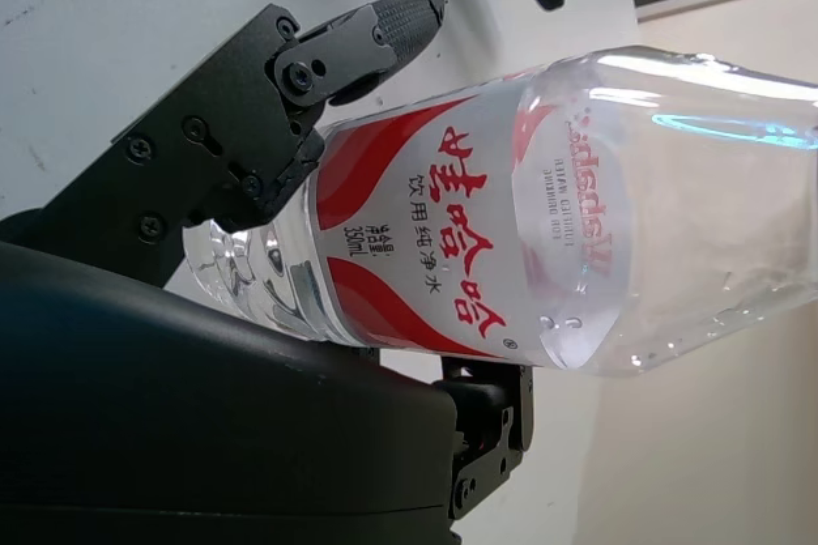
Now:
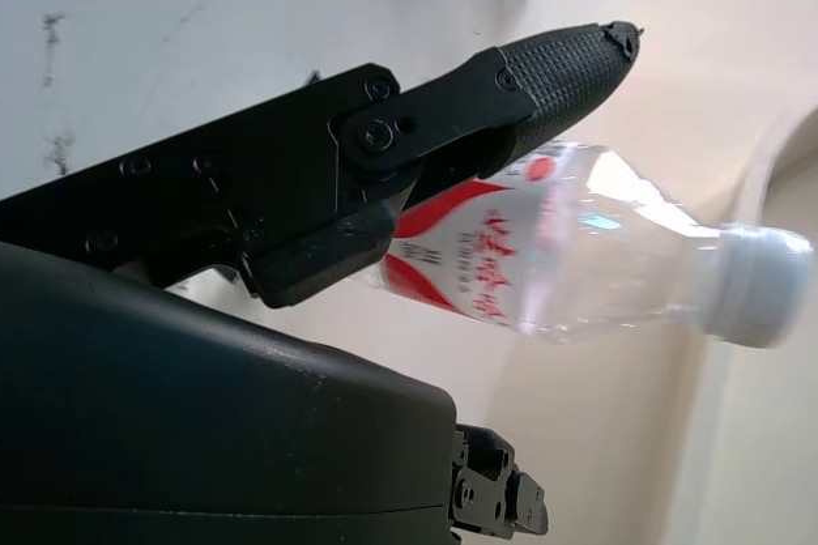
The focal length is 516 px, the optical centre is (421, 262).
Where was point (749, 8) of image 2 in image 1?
[769, 21]
